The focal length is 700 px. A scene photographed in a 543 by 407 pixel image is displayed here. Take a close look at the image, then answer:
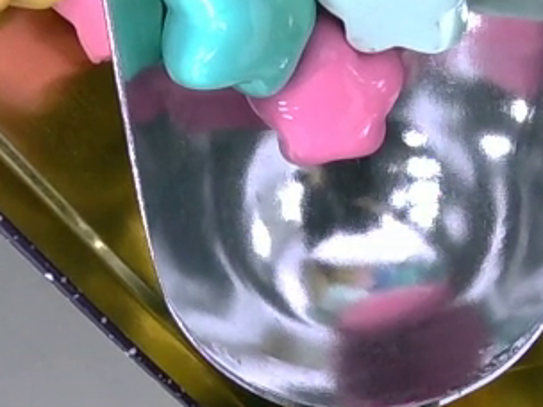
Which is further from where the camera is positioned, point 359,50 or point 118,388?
point 118,388

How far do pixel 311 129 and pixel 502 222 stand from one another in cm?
3.4

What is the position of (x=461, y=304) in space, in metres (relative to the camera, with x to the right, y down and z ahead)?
(0.031, 0.016, 0.110)

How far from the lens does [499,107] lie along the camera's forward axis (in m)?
0.107

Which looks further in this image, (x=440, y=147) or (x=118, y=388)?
(x=118, y=388)

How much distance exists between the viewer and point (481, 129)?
109 mm

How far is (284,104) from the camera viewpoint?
4.18 inches

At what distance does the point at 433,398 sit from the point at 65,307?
0.100 m

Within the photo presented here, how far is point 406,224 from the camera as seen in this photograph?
114mm

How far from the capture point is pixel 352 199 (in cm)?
11.4

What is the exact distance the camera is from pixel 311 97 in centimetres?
10.5

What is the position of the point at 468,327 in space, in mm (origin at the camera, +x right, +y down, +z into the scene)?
(31, 20, 108)

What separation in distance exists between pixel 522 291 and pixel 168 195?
0.056 meters

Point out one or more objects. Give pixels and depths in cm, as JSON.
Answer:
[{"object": "shiny metal scoop", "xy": [368, 265], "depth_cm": 11.4}]

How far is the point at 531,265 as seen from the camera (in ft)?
0.345

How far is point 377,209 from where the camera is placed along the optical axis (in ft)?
0.374
